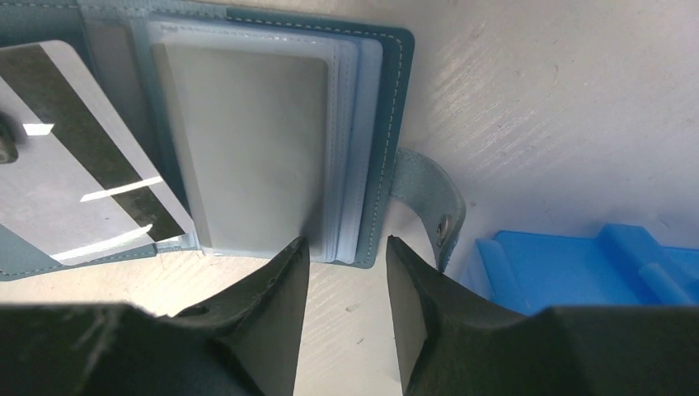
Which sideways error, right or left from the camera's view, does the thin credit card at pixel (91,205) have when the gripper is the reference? Left.
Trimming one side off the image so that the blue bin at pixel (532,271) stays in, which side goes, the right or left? Left.
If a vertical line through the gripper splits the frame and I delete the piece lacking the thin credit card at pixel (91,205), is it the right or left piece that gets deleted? Right.
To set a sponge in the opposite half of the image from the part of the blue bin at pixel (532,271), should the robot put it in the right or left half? Left.
